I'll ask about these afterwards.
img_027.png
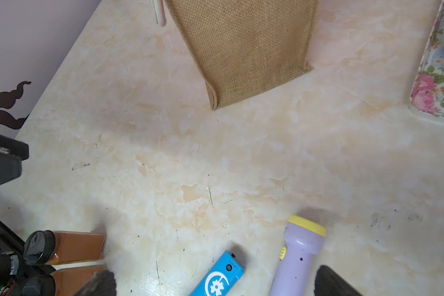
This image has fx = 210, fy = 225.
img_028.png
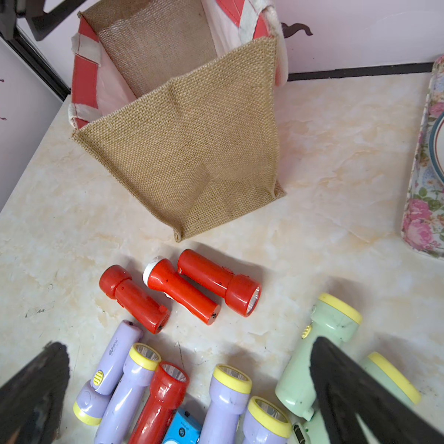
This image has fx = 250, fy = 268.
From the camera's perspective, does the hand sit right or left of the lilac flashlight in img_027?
Left.

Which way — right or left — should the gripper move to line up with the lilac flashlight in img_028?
Left.

